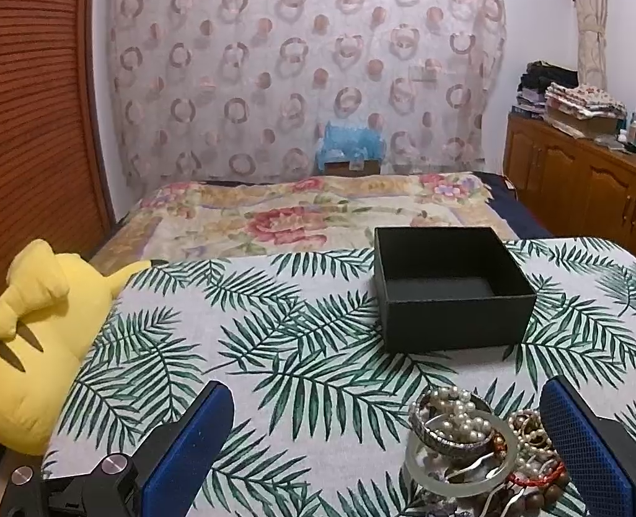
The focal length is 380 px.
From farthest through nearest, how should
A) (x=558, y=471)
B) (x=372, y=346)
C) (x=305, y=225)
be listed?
(x=305, y=225) > (x=372, y=346) > (x=558, y=471)

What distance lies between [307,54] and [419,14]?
67.1 cm

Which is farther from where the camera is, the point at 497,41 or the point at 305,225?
the point at 497,41

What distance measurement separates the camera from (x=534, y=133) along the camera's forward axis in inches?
70.95

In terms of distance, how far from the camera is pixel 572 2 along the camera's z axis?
5.220 ft

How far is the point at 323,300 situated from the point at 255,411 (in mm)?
146

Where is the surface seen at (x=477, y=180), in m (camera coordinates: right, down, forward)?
(0.651, -0.332, 1.466)

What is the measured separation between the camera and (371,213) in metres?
1.276

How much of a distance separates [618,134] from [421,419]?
75.00 inches

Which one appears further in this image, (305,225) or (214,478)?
(305,225)

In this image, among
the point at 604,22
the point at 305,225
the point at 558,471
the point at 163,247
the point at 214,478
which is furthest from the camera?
the point at 604,22

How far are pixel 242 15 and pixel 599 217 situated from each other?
2.074 metres

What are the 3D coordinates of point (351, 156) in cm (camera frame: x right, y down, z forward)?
(17.6, -56.6, 206.3)

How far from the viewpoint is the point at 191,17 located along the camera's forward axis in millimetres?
1743

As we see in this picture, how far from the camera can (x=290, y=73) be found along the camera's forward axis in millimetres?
1948

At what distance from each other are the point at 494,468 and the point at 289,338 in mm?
209

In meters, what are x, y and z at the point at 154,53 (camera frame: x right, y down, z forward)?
(-0.990, -1.161, 1.819)

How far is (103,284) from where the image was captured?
67.1 centimetres

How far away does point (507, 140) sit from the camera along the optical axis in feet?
6.905

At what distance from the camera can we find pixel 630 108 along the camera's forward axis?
1398 mm

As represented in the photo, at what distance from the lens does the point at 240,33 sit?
1815mm

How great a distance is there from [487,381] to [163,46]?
2265 millimetres
